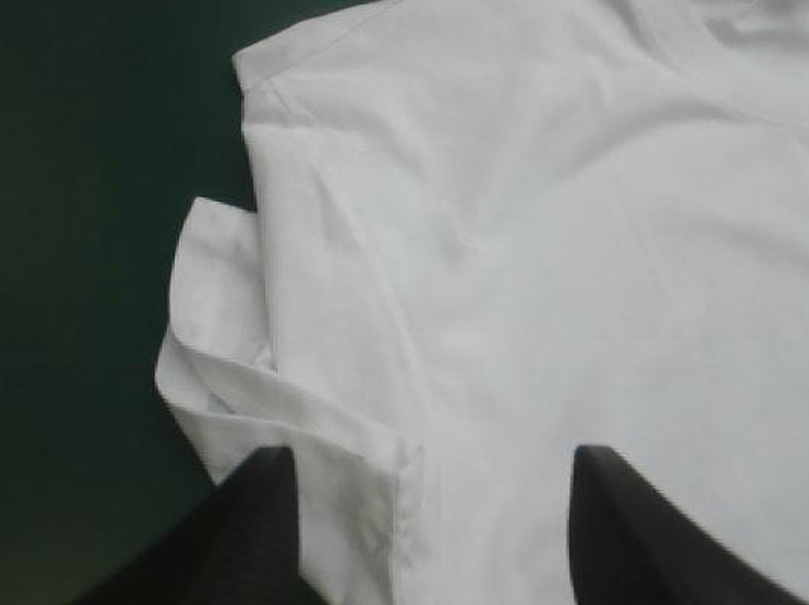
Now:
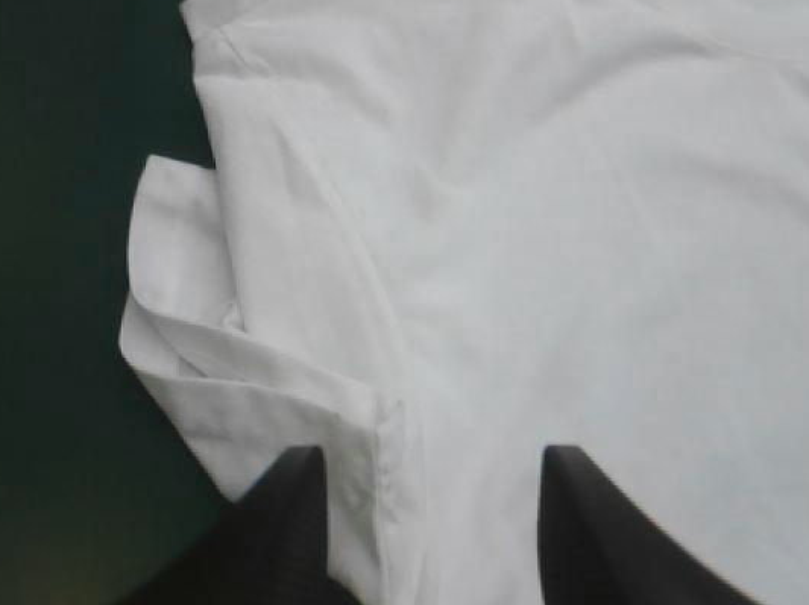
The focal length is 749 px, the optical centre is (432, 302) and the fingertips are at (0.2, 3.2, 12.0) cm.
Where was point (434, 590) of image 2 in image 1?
out of view
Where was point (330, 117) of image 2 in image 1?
[367, 167]
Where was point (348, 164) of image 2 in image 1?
[382, 213]
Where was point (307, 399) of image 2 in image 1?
[331, 440]
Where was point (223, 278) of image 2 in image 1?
[257, 317]
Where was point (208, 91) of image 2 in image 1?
[255, 139]
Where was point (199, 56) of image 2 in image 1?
[248, 106]
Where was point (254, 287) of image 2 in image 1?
[287, 328]
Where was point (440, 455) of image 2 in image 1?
[456, 503]
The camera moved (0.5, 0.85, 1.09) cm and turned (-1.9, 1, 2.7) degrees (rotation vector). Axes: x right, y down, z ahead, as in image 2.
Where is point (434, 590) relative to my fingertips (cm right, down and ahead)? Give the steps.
Match in image 1: out of view, so can't triangulate
Estimated depth ≈ 25.5 cm
Right of the camera = (x - centre x) · depth / focal length = (434 - 432) · 25.5 / 749 = 0.1 cm
Down from the camera = (y - centre y) · depth / focal length = (590 - 302) · 25.5 / 749 = 9.8 cm
From the fingertips = (right, down, depth) - fingertips = (0.1, 9.8, 25.5) - (0.2, 3.2, 12.0) = (-0.1, 6.6, 13.5) cm
Would the fingertips close on that exact spot? no
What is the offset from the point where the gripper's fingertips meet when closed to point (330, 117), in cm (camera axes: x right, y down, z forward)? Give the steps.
Match in image 1: (367, 167)
Lens distortion: small
Without the rotation = (367, 167) rotated by (1.9, -1, -2.7) degrees = (346, 144)
Disparity in y = 144 - 117 = 27 px
Pixels from centre = 144 - 302 = -158 px
Depth = (focal length · move down - pixels from centre · move ahead) / disparity = (749 · 0.85 - (-158) · 1.09) / 27 = (636.65 - (-172.22)) / 27 = 808.87 / 27 = 30.0 cm
Right of the camera = (x - centre x) · depth / focal length = (330 - 432) · 30.0 / 749 = -4.1 cm
Down from the camera = (y - centre y) · depth / focal length = (117 - 302) · 30.0 / 749 = -7.4 cm
From the fingertips = (right, down, depth) - fingertips = (-4.1, -7.4, 30.0) - (0.2, 3.2, 12.0) = (-4.3, -10.6, 18.0) cm
Would the fingertips close on that exact spot? no
